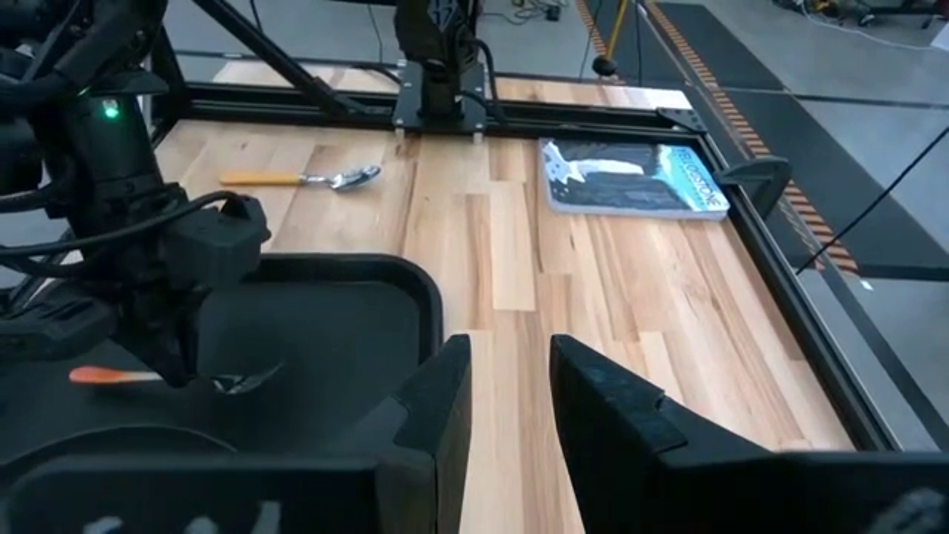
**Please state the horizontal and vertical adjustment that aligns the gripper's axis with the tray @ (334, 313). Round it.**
left: 5 in and down: 5 in

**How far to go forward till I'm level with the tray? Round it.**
12 in

